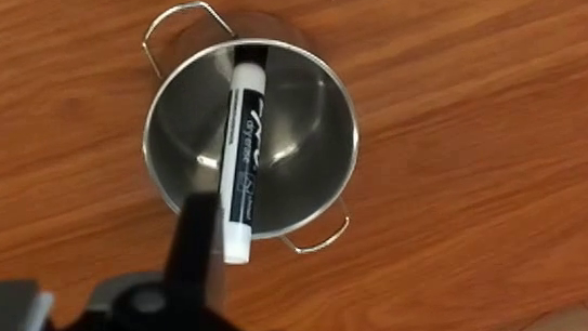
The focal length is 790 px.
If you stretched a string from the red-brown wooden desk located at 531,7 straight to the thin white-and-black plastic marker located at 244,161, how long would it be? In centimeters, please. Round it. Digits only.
18

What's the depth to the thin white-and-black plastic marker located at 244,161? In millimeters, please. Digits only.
374

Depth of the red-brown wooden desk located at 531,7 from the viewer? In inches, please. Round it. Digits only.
16

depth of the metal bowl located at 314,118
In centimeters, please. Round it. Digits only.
42

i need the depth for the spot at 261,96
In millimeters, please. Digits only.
382

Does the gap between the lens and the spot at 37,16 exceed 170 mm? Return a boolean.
True

